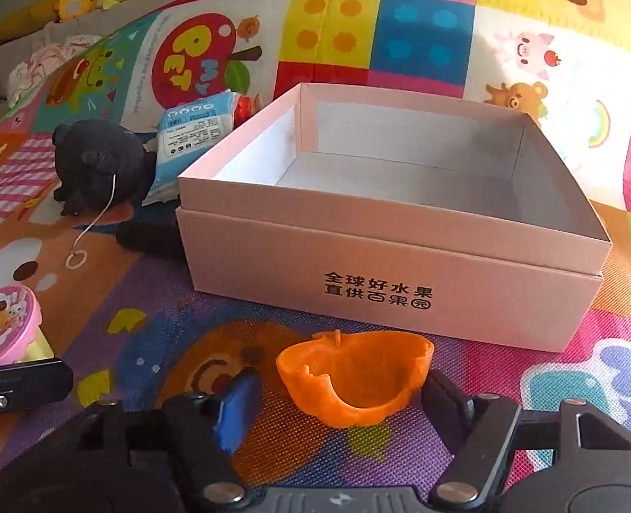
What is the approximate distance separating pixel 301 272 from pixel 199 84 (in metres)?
0.344

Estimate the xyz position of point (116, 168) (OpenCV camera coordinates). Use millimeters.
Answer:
(-148, -67, 263)

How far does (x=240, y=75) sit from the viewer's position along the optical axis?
40.8 centimetres

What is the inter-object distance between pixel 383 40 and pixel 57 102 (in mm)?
464

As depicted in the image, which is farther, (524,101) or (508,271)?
(524,101)

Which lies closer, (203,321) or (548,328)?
(548,328)

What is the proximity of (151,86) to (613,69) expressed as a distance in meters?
0.537

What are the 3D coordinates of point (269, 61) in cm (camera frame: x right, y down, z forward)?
(-5.3, -21.5, 39.8)

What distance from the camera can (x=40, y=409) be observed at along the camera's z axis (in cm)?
14.7

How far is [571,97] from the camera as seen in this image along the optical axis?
328 millimetres

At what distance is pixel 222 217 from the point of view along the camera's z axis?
175mm

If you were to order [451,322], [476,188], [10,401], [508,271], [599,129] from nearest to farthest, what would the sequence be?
[10,401] < [508,271] < [451,322] < [476,188] < [599,129]

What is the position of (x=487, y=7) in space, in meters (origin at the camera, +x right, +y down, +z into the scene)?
(0.176, -0.268, 0.330)

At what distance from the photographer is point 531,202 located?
0.822 feet

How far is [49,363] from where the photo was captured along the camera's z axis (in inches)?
5.12

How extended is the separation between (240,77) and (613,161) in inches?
16.74

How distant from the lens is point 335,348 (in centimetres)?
13.4

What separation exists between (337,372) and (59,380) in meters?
0.115

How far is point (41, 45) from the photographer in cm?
113.0

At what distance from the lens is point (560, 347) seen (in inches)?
6.57

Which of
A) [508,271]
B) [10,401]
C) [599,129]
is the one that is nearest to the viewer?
[10,401]

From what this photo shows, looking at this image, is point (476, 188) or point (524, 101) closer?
point (476, 188)

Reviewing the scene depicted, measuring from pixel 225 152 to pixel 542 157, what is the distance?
0.680ft
